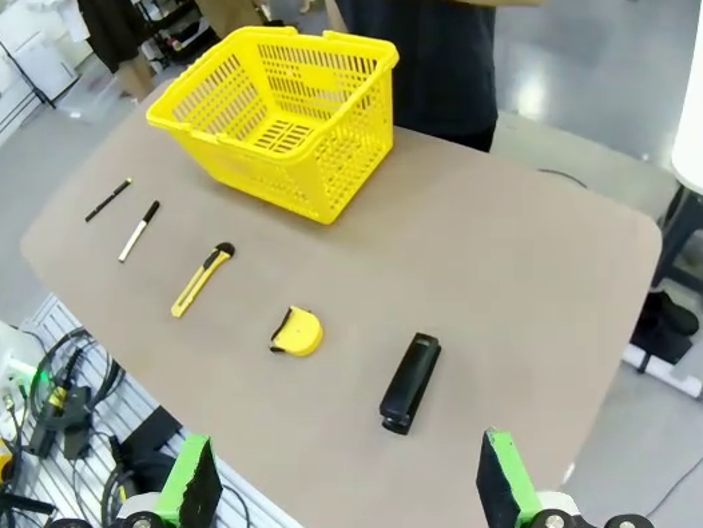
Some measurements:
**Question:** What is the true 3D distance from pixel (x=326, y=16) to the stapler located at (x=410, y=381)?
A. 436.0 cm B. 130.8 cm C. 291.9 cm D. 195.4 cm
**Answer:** C

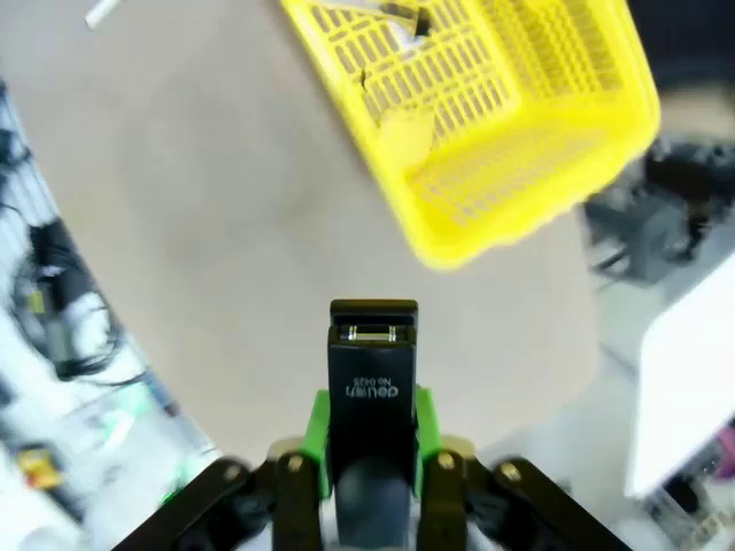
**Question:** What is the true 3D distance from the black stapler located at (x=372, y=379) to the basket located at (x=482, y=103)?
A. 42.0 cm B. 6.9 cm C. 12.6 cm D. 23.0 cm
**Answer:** A

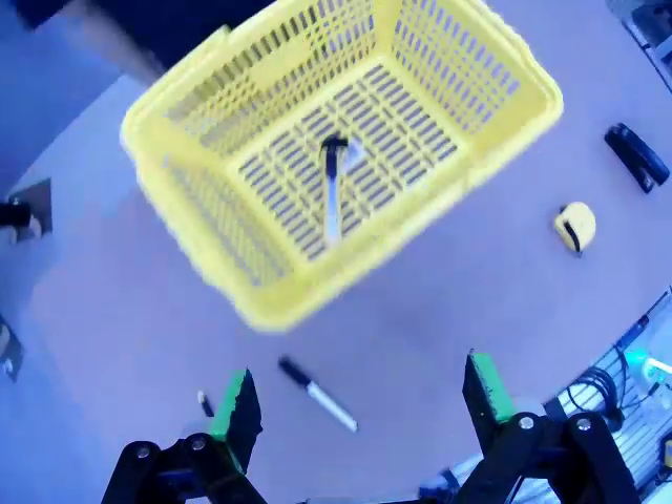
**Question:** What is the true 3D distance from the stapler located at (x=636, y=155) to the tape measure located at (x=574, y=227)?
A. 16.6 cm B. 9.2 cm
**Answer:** A

